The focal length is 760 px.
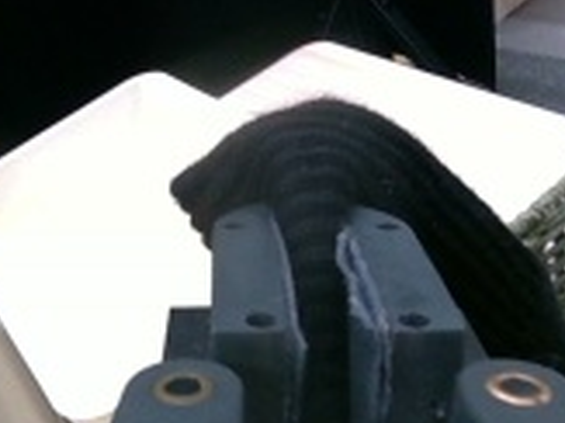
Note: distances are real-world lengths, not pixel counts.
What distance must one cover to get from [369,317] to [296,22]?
5.391 feet

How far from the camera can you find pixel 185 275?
0.496m

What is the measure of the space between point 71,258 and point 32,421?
14.4 cm

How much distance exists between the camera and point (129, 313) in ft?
1.593

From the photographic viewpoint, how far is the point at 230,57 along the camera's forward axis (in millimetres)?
1611

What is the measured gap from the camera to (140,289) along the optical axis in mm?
501

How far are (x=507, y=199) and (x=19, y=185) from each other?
0.346m

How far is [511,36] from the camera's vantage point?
6.201 feet

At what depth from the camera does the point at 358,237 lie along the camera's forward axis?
0.330 ft

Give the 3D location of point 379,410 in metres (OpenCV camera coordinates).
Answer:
(0.010, 0.021, 0.080)

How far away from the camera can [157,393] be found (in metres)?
0.068

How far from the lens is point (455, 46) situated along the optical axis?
154.6 cm

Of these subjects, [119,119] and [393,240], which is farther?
[119,119]

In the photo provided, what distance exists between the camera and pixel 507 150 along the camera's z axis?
503mm

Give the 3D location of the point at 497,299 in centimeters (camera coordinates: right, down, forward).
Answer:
(3.9, 1.6, 13.8)

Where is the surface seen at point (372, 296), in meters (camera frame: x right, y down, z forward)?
(0.010, 0.010, 0.085)

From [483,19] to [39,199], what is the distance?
110.1cm

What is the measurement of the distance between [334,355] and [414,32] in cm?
158.1
